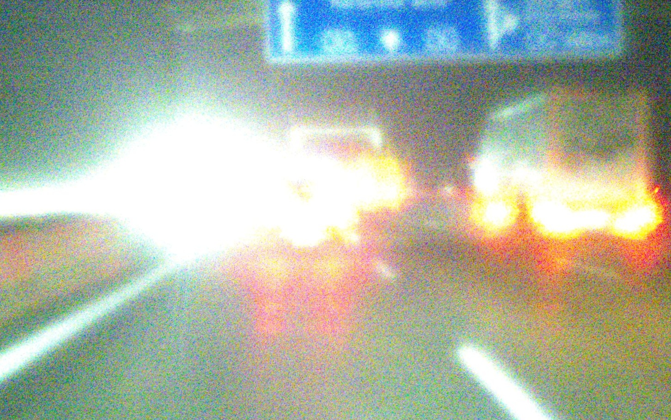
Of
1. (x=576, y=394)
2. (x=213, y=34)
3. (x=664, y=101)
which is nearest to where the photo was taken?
(x=576, y=394)

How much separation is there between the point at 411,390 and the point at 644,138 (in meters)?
27.8

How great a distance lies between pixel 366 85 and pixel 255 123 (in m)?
4.29

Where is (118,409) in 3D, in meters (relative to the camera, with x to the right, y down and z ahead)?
(-1.50, 1.37, 10.96)

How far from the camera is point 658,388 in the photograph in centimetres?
1226

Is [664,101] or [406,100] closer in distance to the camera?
[664,101]

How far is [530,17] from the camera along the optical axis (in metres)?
57.8

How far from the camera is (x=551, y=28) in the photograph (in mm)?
57864

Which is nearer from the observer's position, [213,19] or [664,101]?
[664,101]

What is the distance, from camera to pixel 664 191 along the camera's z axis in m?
39.0

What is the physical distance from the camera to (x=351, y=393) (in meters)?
12.0

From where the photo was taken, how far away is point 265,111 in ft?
190

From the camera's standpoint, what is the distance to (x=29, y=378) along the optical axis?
505 inches

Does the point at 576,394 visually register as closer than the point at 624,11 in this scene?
Yes

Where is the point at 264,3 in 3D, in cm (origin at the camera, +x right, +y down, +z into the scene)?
(-258, -747, 5762)

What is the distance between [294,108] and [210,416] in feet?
156

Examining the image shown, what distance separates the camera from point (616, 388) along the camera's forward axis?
485 inches

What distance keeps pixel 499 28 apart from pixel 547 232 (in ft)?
65.6

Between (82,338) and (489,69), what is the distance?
43.0 metres

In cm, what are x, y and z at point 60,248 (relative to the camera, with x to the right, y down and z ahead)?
(-388, 54, 2227)

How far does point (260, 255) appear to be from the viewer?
31643mm

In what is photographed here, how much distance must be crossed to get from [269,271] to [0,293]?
45.2 ft

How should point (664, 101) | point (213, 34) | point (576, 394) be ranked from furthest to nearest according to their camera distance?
point (213, 34), point (664, 101), point (576, 394)
